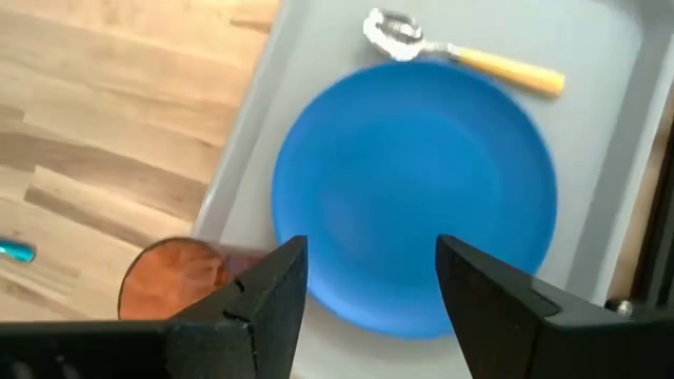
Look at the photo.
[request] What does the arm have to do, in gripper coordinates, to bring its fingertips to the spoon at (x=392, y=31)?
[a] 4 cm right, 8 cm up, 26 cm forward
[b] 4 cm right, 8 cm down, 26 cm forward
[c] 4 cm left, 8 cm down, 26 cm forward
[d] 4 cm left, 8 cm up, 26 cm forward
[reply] [a] 4 cm right, 8 cm up, 26 cm forward
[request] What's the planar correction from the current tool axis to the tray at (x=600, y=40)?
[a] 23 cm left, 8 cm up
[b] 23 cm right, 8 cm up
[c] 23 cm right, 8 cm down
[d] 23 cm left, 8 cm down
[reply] [b] 23 cm right, 8 cm up
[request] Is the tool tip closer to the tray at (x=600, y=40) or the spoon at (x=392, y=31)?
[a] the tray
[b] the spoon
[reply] [b] the spoon
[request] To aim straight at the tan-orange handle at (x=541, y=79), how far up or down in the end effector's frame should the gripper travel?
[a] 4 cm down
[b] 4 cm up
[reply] [b] 4 cm up
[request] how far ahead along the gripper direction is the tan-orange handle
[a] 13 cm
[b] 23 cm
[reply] [b] 23 cm
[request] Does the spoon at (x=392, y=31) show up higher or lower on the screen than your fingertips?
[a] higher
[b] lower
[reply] [a] higher
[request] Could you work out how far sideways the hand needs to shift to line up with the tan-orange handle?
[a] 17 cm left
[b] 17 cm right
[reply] [b] 17 cm right
